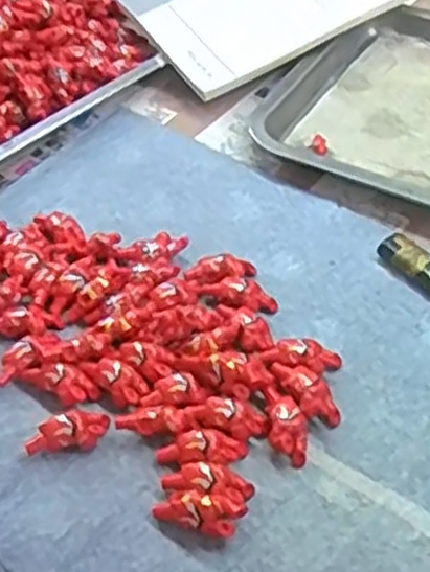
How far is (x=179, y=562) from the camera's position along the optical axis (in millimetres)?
378

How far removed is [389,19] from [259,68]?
12.2 cm

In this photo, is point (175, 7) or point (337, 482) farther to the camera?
point (175, 7)

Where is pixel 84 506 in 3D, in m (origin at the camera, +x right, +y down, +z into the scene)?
(-0.063, 0.105, 0.397)

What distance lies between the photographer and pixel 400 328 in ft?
1.507

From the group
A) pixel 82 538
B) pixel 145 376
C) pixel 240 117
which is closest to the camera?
pixel 82 538

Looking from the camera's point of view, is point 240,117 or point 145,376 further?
point 240,117

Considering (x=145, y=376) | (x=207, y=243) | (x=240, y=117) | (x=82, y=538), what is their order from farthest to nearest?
(x=240, y=117) → (x=207, y=243) → (x=145, y=376) → (x=82, y=538)

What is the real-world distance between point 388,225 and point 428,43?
203mm

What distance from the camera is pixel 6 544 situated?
0.387 meters

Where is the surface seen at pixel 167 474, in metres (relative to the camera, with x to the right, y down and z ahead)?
(-0.023, 0.091, 0.402)

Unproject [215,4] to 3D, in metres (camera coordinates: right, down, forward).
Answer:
(0.000, -0.220, 0.630)

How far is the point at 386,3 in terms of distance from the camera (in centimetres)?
63.1

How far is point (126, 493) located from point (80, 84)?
1.036ft

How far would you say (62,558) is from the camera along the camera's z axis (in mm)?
382

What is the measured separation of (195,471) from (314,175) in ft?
0.769

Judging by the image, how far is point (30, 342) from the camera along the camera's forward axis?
17.58 inches

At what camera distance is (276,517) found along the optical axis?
0.390m

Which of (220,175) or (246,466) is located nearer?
(246,466)

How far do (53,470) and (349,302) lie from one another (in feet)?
0.618

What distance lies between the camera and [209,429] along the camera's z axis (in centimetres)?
40.9

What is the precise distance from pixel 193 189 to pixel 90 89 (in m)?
0.122

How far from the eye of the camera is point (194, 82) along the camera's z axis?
59.9cm
